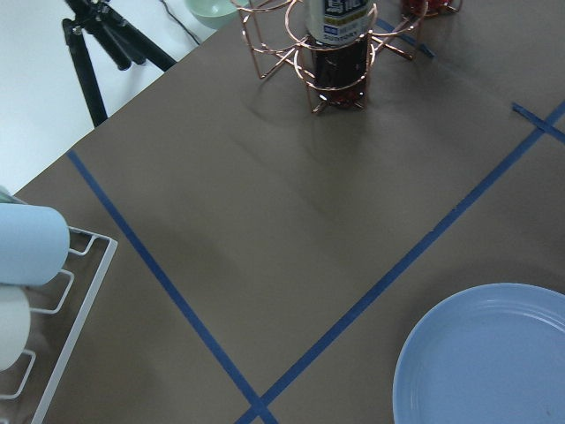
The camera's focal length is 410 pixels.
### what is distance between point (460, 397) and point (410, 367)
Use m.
0.048 m

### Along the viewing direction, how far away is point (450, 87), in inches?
18.3 in

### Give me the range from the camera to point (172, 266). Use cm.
44.5 cm

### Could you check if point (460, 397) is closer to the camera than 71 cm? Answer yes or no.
Yes

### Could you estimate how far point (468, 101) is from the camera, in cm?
45.3 cm

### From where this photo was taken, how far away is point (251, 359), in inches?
15.5 in

